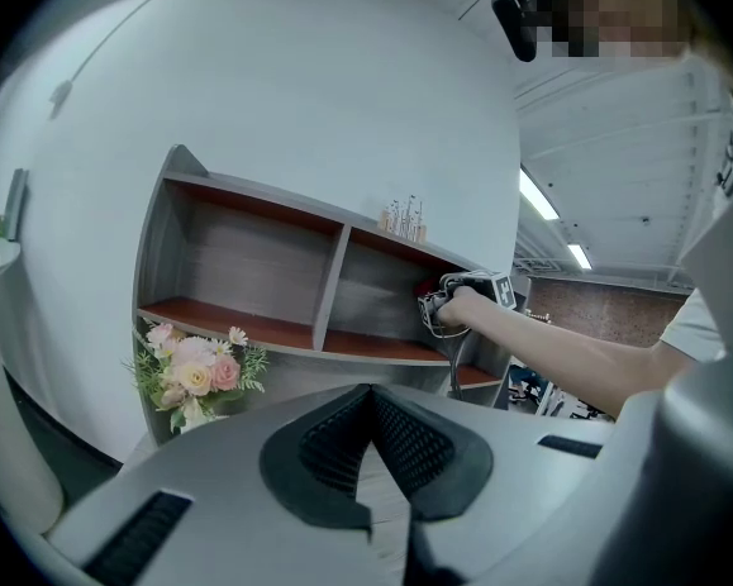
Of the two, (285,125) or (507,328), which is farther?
(285,125)

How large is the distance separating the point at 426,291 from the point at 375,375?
0.25 meters

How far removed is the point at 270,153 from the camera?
0.34 metres

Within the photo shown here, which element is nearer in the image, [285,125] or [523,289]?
[285,125]

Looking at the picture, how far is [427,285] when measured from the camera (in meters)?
0.45

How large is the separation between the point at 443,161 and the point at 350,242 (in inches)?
15.27

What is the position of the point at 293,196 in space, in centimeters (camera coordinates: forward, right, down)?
(35.9, -15.4, -19.9)

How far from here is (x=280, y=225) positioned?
361 mm

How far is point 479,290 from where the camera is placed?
0.30 metres

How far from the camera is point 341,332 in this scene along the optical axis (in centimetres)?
42.6

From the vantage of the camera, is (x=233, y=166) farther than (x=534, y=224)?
No

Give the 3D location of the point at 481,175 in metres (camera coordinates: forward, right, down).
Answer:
(0.530, 0.393, -0.408)

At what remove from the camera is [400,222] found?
38.5 cm

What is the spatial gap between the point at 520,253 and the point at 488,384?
16.769ft

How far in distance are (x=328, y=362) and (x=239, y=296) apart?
0.797 feet

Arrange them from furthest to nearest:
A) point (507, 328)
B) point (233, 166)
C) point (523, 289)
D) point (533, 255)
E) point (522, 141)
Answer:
1. point (533, 255)
2. point (522, 141)
3. point (523, 289)
4. point (233, 166)
5. point (507, 328)

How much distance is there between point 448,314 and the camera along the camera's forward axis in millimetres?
289

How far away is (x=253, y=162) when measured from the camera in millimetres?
328

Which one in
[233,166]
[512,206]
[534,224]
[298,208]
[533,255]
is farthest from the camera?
[533,255]

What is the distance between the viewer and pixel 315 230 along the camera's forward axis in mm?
378

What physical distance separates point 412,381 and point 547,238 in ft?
14.20

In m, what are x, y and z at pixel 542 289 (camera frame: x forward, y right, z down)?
(4.239, 5.010, -0.091)

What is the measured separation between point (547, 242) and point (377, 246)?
455.8 cm
